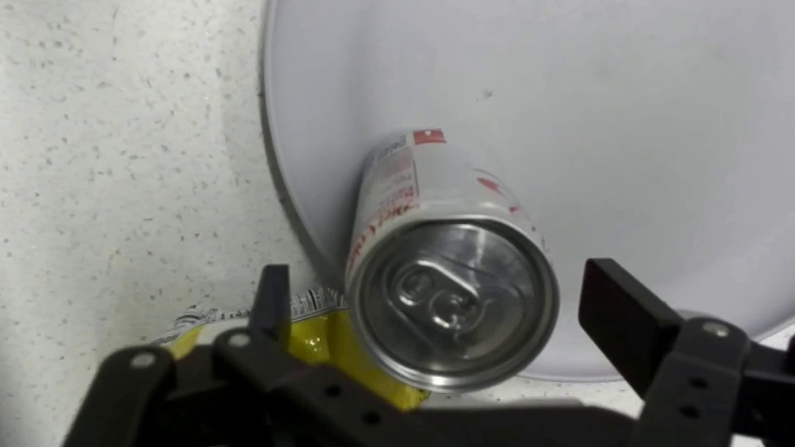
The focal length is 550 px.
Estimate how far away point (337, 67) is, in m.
0.223
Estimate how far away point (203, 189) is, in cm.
25.1
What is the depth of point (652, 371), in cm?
12.5
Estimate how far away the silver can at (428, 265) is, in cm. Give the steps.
Actual size: about 5.3 cm
Opposite edges: (347, 293), (536, 230)
Size in pixels = sqrt((536 - 347)^2 + (293 - 230)^2) = 199 px
Distance from the camera = focal length * actual size / size in pixels = 550 * 5.3 / 199 = 14.6 cm
